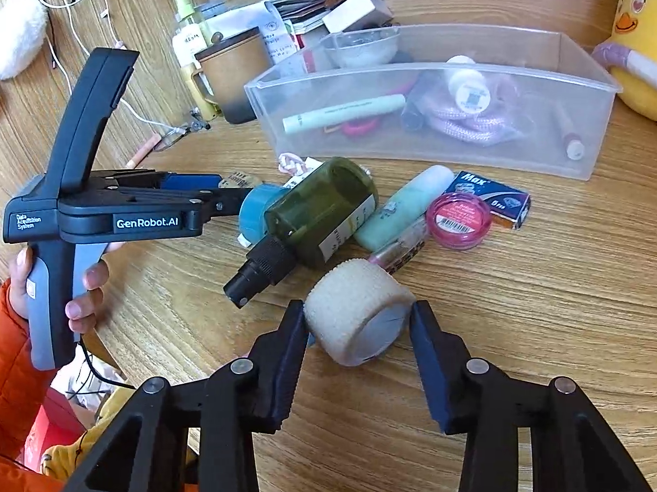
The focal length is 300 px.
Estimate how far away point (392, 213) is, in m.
0.163
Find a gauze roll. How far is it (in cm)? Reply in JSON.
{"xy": [357, 319], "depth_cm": 9.5}
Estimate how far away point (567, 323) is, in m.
0.110
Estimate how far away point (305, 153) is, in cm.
24.2
